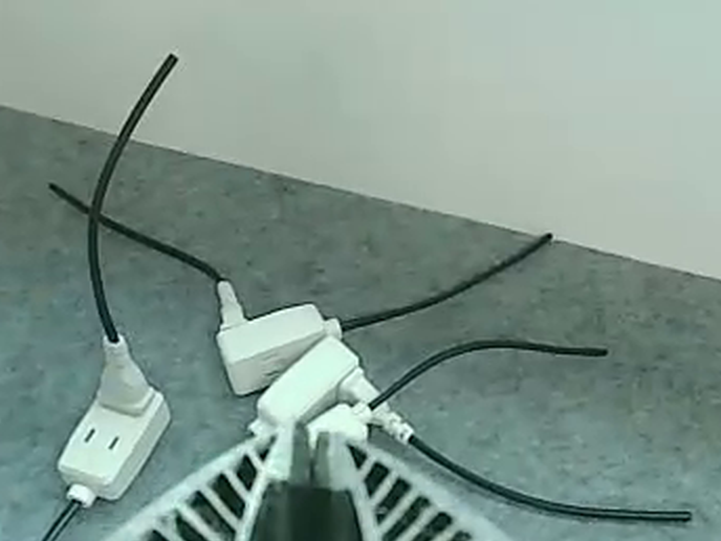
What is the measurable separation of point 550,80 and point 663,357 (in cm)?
14.3

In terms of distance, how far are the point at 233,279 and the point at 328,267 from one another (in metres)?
0.049

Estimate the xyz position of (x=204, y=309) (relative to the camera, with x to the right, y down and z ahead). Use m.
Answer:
(-0.079, 0.020, 0.481)

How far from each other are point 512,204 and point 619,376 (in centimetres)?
10.7

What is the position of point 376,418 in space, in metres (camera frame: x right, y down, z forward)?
(0.007, 0.066, 0.420)

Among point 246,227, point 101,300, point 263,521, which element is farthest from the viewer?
point 246,227

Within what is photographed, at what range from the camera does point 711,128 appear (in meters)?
0.416

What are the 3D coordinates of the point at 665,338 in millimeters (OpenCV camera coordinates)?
(149, 33, 457)

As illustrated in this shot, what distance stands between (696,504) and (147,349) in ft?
0.870

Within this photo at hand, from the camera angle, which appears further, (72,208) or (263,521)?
(72,208)

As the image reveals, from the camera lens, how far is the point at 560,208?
0.483 m

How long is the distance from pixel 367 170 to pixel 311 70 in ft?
0.216

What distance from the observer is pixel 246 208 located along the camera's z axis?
52.2cm

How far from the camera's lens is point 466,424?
433 mm

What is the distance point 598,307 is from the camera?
0.470m

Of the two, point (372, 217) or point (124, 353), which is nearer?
point (124, 353)

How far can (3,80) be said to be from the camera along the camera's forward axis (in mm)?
566

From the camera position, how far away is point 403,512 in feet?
0.355

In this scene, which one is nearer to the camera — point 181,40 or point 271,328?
point 271,328

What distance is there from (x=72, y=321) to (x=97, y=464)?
0.098 metres

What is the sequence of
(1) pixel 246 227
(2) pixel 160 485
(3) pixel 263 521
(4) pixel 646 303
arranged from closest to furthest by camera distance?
1. (3) pixel 263 521
2. (2) pixel 160 485
3. (4) pixel 646 303
4. (1) pixel 246 227

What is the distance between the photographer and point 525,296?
477 millimetres

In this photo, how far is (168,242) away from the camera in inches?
20.09
